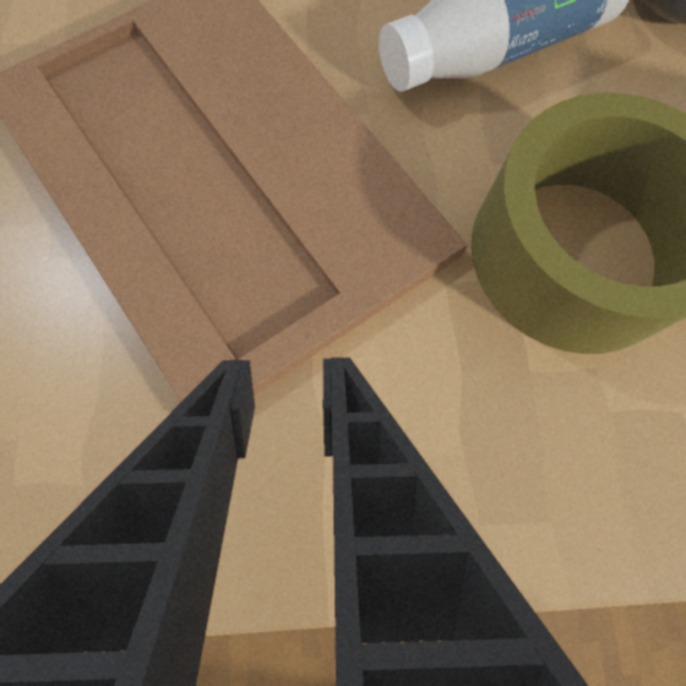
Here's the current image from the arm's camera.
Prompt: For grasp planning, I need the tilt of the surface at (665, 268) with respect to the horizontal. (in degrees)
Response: 90

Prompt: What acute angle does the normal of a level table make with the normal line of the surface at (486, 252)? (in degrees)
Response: 90

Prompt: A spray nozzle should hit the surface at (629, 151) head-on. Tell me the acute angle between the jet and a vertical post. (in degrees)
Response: 90

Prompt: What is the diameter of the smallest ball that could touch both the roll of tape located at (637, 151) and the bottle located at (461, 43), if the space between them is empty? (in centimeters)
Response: 5.0

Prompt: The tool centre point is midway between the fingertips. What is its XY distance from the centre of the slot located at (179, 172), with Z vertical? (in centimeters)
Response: 13.5

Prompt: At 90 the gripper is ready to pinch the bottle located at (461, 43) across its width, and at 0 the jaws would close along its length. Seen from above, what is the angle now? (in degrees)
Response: 26

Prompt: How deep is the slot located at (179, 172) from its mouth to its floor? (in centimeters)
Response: 0.7

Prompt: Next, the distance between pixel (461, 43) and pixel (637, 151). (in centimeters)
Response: 9.4

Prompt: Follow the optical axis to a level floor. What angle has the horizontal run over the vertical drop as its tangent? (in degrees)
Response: 17

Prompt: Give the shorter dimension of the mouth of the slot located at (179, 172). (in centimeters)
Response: 5.3

